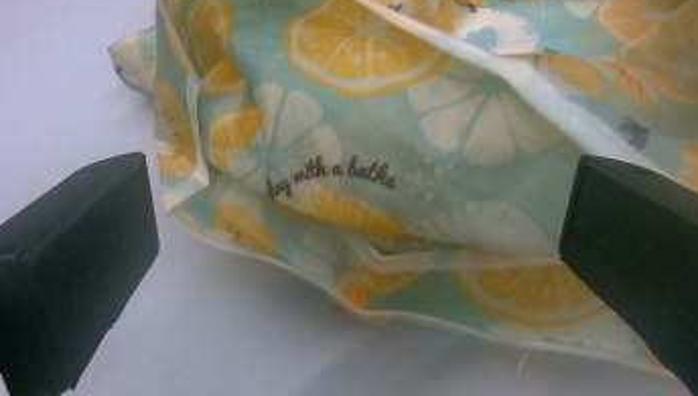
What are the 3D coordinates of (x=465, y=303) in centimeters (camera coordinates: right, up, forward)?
(3.5, -3.2, 13.6)

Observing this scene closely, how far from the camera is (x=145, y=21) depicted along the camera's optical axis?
24.9 cm

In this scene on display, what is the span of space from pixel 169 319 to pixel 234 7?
109 millimetres

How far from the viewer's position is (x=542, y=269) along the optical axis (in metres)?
0.130

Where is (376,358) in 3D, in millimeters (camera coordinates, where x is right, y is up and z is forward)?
(8, -50, 140)

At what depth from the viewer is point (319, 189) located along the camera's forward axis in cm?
12.4

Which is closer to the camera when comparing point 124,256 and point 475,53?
point 124,256

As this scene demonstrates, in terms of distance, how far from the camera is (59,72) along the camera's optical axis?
23.2 cm

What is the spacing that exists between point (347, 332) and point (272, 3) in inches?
4.28

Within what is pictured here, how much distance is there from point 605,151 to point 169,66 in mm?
136

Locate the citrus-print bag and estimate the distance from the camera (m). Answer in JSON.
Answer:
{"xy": [427, 135], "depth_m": 0.114}

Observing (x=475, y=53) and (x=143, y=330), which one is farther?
(x=143, y=330)

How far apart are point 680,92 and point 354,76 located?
0.448ft

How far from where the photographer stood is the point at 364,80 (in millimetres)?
122

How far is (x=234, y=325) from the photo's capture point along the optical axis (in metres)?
0.150

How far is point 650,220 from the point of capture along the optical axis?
7.2 centimetres

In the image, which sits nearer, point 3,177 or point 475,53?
point 475,53

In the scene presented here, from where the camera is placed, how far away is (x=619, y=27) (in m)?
0.201
